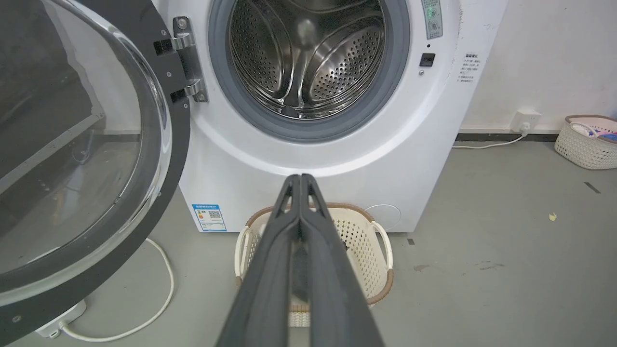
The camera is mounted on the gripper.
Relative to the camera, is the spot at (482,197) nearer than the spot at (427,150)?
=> no
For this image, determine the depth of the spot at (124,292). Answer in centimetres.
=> around 55.5 centimetres
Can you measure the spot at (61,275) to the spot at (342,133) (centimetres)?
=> around 44.8 centimetres
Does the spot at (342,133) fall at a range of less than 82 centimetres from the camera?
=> yes
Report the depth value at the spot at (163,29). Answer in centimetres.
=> around 33.0 centimetres
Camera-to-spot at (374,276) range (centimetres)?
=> around 49.2 centimetres
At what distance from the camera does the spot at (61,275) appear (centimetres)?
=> around 21.6 centimetres
